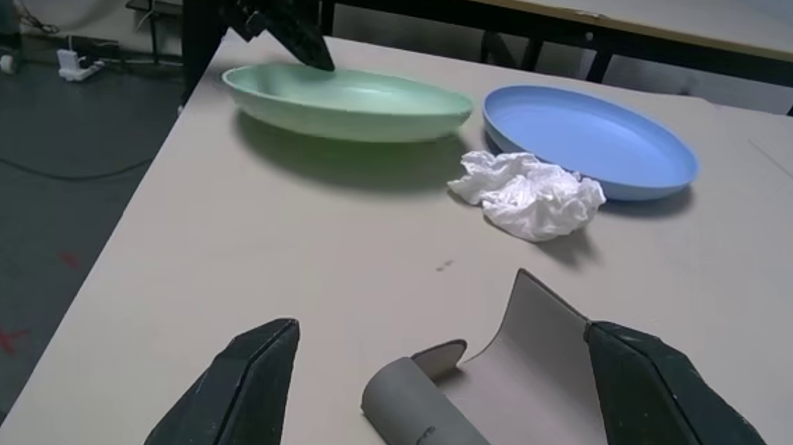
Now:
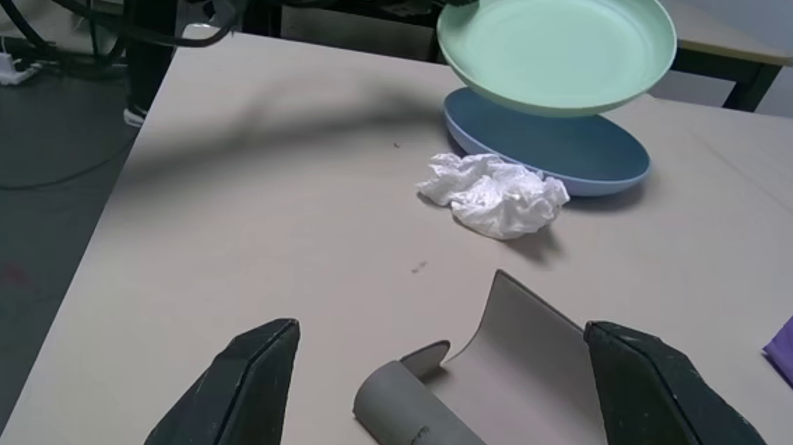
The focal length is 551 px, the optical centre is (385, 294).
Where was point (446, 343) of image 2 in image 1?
[462, 342]
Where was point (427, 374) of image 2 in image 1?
[441, 374]
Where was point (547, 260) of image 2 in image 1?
[580, 264]
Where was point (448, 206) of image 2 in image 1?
[479, 205]
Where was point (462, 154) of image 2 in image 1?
[496, 152]
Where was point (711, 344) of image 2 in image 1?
[752, 360]
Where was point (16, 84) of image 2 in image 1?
[79, 80]
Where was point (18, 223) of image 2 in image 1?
[73, 212]
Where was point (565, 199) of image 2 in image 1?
[601, 201]
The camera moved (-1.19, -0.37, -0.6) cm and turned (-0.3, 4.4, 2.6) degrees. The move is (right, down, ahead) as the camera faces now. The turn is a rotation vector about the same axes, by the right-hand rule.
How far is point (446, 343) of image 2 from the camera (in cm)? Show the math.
Match in image 1: (462, 342)
Lens distortion: small
With the camera's turn undone = (462, 342) rotated by (0.3, -4.4, -2.6) degrees = (421, 336)
Disparity in x = 421 − 446 = -25 px
Pixels from centre = 421 − 385 = 36 px
Depth = (focal length × move right − pixels from centre × move ahead) ÷ disparity = (551 × (-1.19) − 36 × (-0.6)) ÷ (-25) = (-655.69 − (-21.6)) ÷ (-25) = -634.09 ÷ (-25) = 25.4 cm
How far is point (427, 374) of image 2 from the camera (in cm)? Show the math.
Match in image 1: (441, 374)
Lens distortion: small
With the camera's turn undone = (441, 374) rotated by (0.3, -4.4, -2.6) degrees = (402, 369)
Disparity in x = 402 − 427 = -25 px
Pixels from centre = 402 − 385 = 17 px
Depth = (focal length × move right − pixels from centre × move ahead) ÷ disparity = (551 × (-1.19) − 17 × (-0.6)) ÷ (-25) = (-655.69 − (-10.2)) ÷ (-25) = -645.49 ÷ (-25) = 25.8 cm
